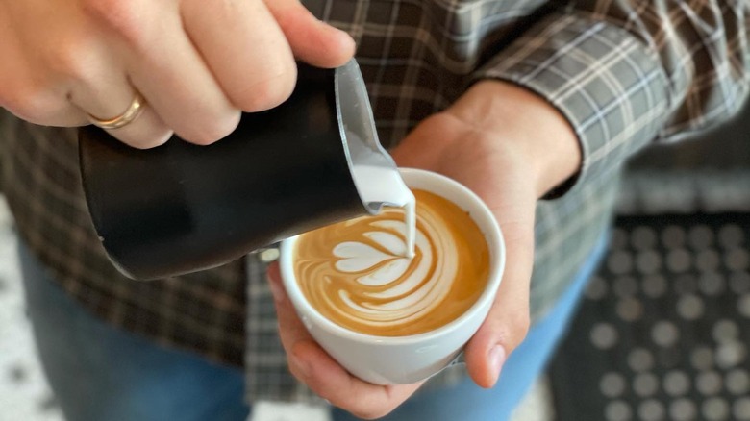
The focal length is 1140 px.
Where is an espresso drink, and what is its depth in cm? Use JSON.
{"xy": [387, 273], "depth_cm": 50.4}
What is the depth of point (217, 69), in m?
0.391
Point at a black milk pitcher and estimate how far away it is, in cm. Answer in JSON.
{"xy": [235, 179], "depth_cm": 40.8}
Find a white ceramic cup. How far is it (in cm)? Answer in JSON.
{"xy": [411, 347], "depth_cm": 45.3}
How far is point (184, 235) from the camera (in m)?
0.418
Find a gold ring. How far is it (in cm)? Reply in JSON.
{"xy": [123, 116], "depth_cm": 39.7}
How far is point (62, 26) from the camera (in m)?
0.384
